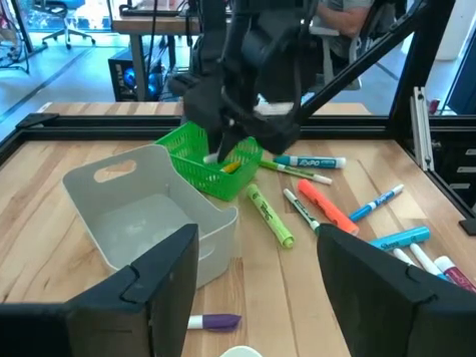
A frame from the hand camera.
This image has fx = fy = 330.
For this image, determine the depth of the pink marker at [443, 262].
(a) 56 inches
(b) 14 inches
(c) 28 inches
(b)
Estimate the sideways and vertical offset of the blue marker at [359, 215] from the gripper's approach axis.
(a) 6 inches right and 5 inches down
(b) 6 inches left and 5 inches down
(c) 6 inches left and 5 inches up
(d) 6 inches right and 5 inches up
(a)
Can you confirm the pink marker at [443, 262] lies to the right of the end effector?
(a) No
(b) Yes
(b)
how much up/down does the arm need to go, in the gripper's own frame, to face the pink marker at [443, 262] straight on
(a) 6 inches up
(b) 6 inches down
(b)
